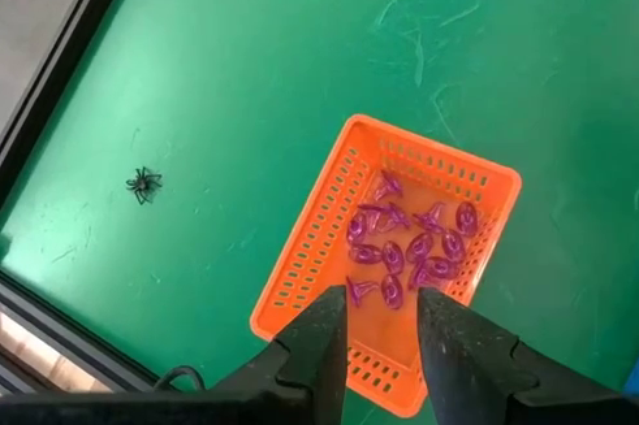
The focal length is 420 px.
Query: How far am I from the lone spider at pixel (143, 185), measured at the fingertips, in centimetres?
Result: The lone spider at pixel (143, 185) is 32.3 cm away.
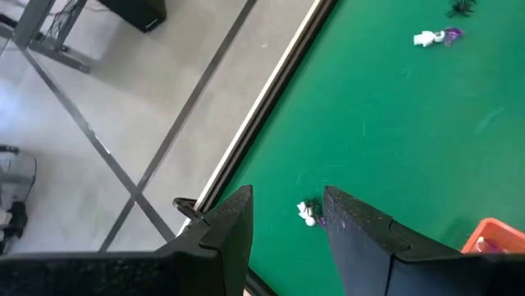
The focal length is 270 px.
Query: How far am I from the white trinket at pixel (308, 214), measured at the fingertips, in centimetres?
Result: The white trinket at pixel (308, 214) is 28.5 cm away.
